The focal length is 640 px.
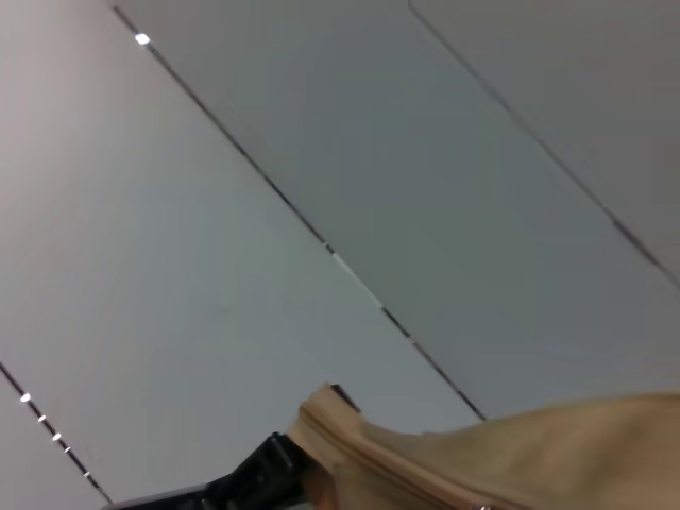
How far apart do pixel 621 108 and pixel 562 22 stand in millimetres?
72

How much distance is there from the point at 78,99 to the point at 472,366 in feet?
2.040

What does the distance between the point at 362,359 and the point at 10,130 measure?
0.541m

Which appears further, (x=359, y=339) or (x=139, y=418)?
(x=359, y=339)

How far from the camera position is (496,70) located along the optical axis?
0.506m

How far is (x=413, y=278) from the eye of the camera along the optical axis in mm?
769

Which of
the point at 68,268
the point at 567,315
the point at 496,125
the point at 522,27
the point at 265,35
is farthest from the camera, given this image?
the point at 68,268

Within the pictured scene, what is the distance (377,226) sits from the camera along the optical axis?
0.760m

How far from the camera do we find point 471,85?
53.3cm

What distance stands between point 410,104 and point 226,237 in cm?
35.4

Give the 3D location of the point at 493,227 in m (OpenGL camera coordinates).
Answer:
(0.140, 0.027, -0.615)

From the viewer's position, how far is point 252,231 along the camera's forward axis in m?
0.862

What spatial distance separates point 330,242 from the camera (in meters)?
0.864

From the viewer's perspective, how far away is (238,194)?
874 millimetres

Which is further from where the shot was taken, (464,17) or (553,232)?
(553,232)

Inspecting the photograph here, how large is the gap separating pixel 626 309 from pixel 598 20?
9.92 inches

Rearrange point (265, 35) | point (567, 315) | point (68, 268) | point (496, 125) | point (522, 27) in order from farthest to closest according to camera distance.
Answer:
point (68, 268)
point (265, 35)
point (567, 315)
point (496, 125)
point (522, 27)

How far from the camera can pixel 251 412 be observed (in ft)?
2.580

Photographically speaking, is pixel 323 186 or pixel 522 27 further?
pixel 323 186

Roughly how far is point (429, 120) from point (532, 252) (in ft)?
0.507

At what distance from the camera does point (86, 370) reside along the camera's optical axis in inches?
29.93

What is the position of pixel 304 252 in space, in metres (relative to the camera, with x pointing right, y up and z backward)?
(-0.058, 0.006, -0.869)

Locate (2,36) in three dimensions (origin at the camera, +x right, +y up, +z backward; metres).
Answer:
(-0.463, 0.296, -0.871)
